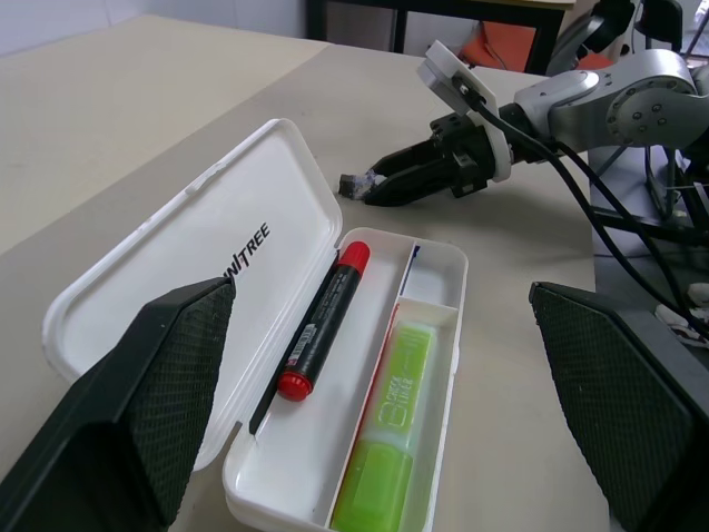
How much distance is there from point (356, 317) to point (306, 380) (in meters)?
0.059

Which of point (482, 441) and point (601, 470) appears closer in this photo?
point (601, 470)

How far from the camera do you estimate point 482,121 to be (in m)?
0.312

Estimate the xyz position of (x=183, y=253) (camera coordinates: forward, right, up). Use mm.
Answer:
(185, -72, 5)

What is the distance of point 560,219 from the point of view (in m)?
0.342

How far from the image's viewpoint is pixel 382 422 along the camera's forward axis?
195 millimetres

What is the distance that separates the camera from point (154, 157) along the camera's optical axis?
1.290 feet

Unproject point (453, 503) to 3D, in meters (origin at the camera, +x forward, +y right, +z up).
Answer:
(0.182, 0.041, -0.100)

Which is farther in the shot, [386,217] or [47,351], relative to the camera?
[386,217]

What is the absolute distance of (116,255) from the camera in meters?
0.156

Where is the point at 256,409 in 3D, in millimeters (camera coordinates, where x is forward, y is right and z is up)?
(203, -45, -66)

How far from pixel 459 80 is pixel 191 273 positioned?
0.216 m

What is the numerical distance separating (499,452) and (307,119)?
0.380m

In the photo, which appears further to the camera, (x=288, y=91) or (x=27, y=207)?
(x=288, y=91)

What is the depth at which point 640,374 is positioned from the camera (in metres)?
0.065

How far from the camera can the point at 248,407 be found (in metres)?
0.201

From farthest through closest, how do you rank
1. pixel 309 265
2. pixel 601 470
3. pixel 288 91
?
pixel 288 91
pixel 309 265
pixel 601 470

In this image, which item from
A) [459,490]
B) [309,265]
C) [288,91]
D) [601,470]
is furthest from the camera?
[288,91]

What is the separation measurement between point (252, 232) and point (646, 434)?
19.5 cm

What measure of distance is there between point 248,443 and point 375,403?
0.195 feet

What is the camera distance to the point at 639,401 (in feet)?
0.213

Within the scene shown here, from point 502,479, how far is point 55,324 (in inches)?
7.20

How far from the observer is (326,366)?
23.3cm
